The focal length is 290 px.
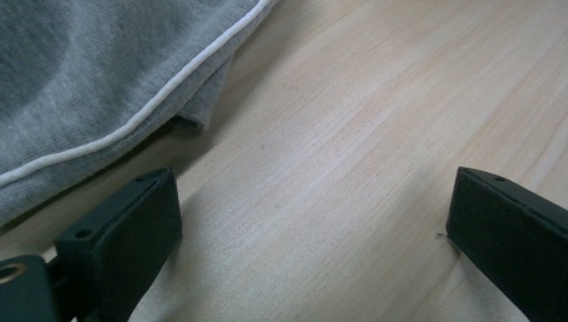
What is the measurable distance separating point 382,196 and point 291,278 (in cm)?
4.4

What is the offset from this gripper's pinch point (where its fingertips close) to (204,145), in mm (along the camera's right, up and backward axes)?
(-41, 14, -2)

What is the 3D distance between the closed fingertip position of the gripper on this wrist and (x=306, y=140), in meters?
0.02

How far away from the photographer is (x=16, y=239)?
0.10 m

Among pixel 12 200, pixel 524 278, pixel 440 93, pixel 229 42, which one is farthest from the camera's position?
pixel 440 93

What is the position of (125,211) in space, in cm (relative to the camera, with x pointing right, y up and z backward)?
(-3.5, -1.1, -6.4)

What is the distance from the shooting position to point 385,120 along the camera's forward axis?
0.12 meters

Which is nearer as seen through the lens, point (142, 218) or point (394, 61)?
point (142, 218)

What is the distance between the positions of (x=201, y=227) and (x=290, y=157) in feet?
0.14

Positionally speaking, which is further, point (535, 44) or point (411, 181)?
point (535, 44)

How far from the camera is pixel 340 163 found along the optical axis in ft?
0.37

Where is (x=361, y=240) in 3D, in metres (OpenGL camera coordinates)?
(0.026, -0.027, -0.099)

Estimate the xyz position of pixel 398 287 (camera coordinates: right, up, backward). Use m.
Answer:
(0.037, -0.041, -0.093)

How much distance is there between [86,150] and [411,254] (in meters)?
0.11

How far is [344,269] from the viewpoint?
0.313ft

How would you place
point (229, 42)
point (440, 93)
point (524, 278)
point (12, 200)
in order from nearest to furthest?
1. point (524, 278)
2. point (12, 200)
3. point (229, 42)
4. point (440, 93)

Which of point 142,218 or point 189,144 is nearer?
point 142,218

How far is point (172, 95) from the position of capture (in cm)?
9.5

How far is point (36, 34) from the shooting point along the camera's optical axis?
0.08 metres

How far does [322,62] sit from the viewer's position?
0.14 metres

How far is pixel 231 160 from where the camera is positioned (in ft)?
0.37

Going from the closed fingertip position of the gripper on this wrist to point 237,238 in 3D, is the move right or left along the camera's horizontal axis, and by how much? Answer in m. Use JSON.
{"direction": "left", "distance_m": 0.025}

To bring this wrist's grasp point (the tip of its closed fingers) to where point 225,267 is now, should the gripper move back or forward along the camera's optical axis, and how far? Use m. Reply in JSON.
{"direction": "back", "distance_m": 0.018}

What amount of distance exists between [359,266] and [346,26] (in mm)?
116

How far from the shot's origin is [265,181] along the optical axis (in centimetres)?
10.9
